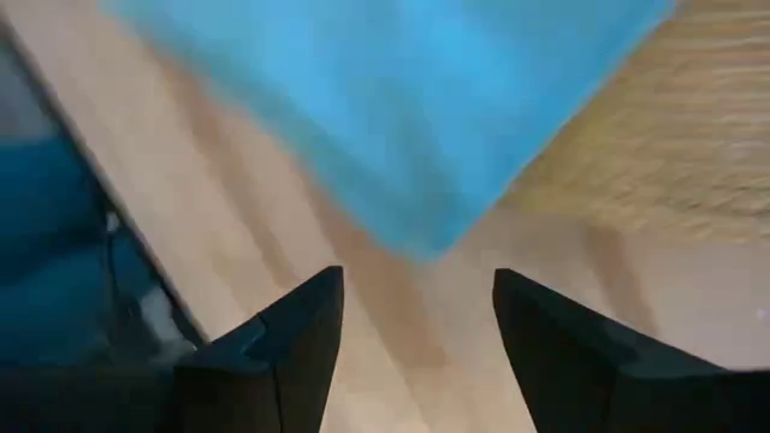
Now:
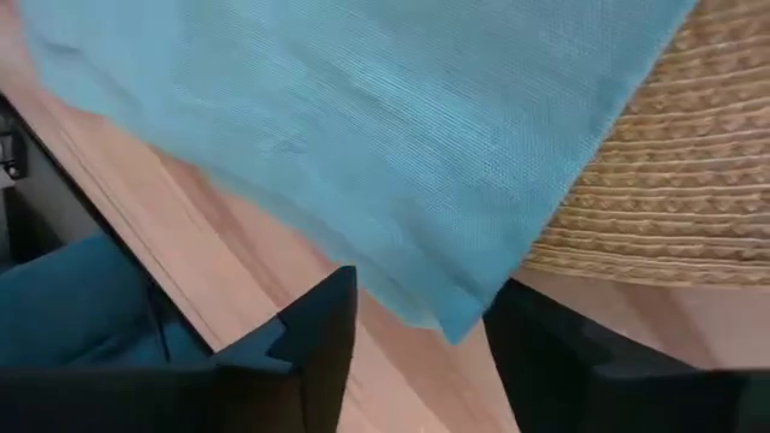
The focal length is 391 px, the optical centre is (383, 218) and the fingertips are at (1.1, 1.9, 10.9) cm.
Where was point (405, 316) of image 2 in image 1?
[390, 242]
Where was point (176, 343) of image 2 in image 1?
[123, 259]
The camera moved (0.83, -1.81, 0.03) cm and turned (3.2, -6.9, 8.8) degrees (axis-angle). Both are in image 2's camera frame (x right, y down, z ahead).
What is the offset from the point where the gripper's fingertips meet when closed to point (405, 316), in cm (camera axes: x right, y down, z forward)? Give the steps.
Same point in image 1: (390, 242)
Lens distortion: small
Corrected for the turn = (390, 242) rotated by (-3.2, 6.9, -8.8) degrees = (443, 259)
Shift in y = 259 - 316 = -57 px
Pixels from centre = 259 - 218 = 41 px
Depth = (focal length * move down - pixels from centre * move ahead) / shift = (391 * (-1.81) - 41 * 0.03) / (-57) = (-707.71 - 1.23) / (-57) = -708.94 / (-57) = 12.4 cm
Right of the camera = (x - centre x) * depth / focal length = (405 - 383) * 12.4 / 391 = 0.7 cm
Down from the camera = (y - centre y) * depth / focal length = (316 - 218) * 12.4 / 391 = 3.1 cm
From the fingertips = (right, down, depth) - fingertips = (0.7, 3.1, 12.4) - (1.1, 1.9, 10.9) = (-0.4, 1.2, 1.5) cm
Would closing now pinch that exact spot? maybe
